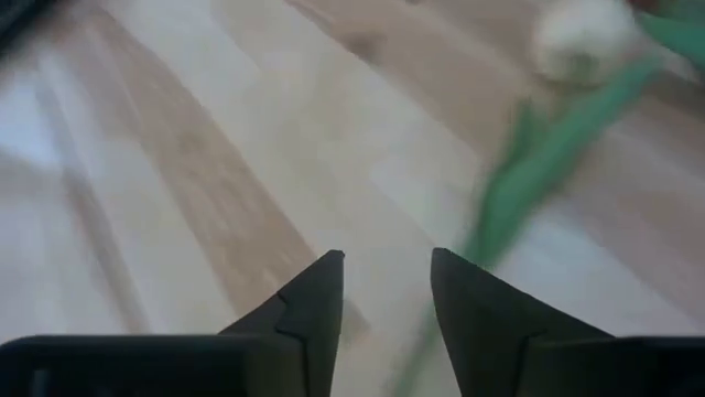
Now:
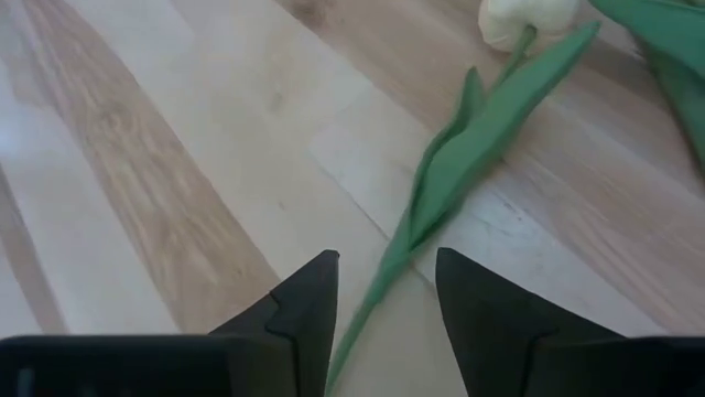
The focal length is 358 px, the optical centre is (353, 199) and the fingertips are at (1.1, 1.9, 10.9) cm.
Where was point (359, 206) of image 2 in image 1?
[419, 228]
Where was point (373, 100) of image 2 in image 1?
[429, 131]
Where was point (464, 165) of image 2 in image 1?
[520, 192]
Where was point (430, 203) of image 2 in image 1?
[489, 226]
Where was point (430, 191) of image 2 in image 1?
[488, 215]
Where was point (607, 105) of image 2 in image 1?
[671, 133]
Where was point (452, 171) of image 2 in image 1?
[510, 197]
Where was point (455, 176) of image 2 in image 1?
[514, 202]
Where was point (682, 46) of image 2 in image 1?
out of view
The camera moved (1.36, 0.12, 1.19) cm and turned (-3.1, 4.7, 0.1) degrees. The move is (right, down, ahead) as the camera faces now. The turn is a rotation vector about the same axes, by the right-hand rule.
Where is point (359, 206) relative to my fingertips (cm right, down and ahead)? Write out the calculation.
Match in image 1: (419, 228)
Lens distortion: small
With the camera's turn undone = (419, 228) rotated by (3.1, -4.7, -0.1) degrees = (389, 208)
Parallax in x = 389 - 359 = 30 px
Pixels from centre = 389 - 353 = 36 px
Depth = (focal length * move right - pixels from centre * move ahead) / parallax = (358 * 1.36 - 36 * 1.19) / 30 = (486.88 - 42.84) / 30 = 444.04 / 30 = 14.8 cm
Right of the camera = (x - centre x) * depth / focal length = (359 - 353) * 14.8 / 358 = 0.2 cm
Down from the camera = (y - centre y) * depth / focal length = (206 - 199) * 14.8 / 358 = 0.3 cm
From the fingertips = (right, down, depth) - fingertips = (0.2, 0.3, 14.8) - (1.1, 1.9, 10.9) = (-0.9, -1.6, 3.9) cm
Between the fingers? no
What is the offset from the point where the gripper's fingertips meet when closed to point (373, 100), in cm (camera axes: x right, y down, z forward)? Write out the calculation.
Match in image 1: (429, 131)
Lens distortion: small
With the camera's turn undone = (429, 131) rotated by (3.1, -4.7, -0.1) degrees = (399, 112)
Parallax in x = 399 - 373 = 26 px
Pixels from centre = 399 - 353 = 46 px
Depth = (focal length * move right - pixels from centre * move ahead) / parallax = (358 * 1.36 - 46 * 1.19) / 26 = (486.88 - 54.74) / 26 = 432.14 / 26 = 16.6 cm
Right of the camera = (x - centre x) * depth / focal length = (373 - 353) * 16.6 / 358 = 0.9 cm
Down from the camera = (y - centre y) * depth / focal length = (100 - 199) * 16.6 / 358 = -4.6 cm
From the fingertips = (right, down, depth) - fingertips = (0.9, -4.6, 16.6) - (1.1, 1.9, 10.9) = (-0.2, -6.5, 5.7) cm
Between the fingers? no
